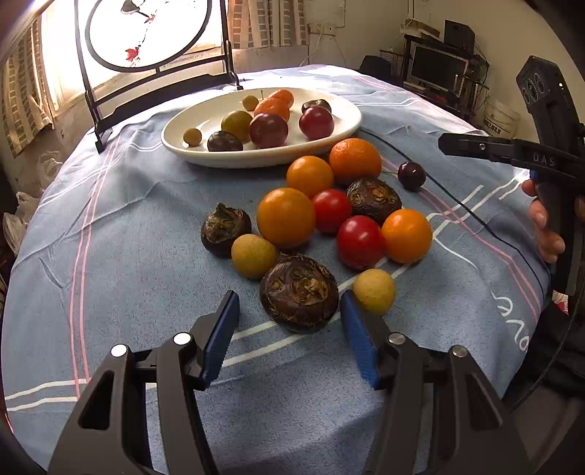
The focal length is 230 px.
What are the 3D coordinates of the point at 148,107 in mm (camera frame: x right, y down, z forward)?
(-325, -305, 376)

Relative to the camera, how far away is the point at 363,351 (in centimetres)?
7.3

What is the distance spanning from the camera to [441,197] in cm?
18.3

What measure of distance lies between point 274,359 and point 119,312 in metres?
0.111

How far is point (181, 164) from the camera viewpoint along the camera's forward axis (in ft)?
0.754

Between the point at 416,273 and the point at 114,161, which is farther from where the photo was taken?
the point at 114,161

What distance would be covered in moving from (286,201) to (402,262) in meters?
0.083

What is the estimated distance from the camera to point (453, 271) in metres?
0.126

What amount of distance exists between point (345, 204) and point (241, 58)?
1.243m

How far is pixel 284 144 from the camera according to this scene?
236 millimetres

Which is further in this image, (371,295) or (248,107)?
(248,107)

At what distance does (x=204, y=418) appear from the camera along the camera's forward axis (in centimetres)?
7.9

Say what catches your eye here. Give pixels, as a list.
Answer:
- white plate [340, 132]

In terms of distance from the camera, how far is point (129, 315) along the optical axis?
116 millimetres

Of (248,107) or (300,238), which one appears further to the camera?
(248,107)

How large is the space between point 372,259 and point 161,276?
0.450ft

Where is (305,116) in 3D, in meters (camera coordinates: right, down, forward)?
(0.017, -0.136, 0.220)

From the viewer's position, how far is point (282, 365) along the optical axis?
0.101m
